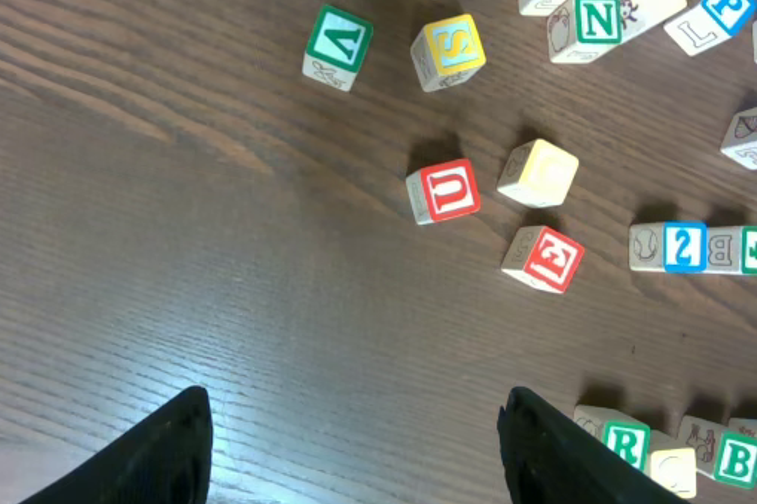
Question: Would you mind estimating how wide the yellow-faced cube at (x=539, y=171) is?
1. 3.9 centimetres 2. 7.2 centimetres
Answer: 1. 3.9 centimetres

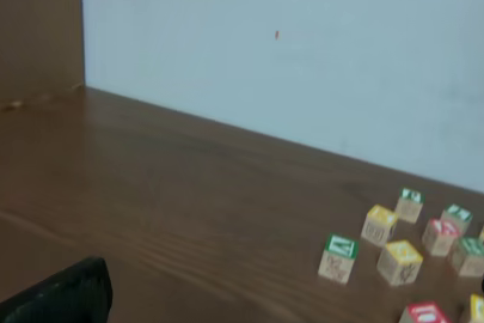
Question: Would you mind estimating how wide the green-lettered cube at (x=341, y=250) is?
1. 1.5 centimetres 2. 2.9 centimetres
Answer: 2. 2.9 centimetres

